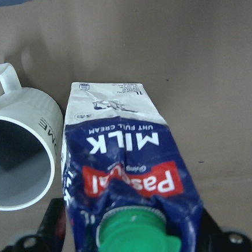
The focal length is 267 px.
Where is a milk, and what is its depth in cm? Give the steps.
Position in the image: (131, 166)
Endpoints: (62, 167), (186, 167)
Apparent size = 186 − 62 = 124 px
Actual size ≈ 6.4 cm
Depth = focal length × actual size / apparent size = 267 × 6.4 / 124 = 13.8 cm
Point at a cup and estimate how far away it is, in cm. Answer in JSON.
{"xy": [5, 159], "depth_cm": 25.9}
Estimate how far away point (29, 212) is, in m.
0.331
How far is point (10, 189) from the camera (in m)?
0.230
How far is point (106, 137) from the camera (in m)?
0.154
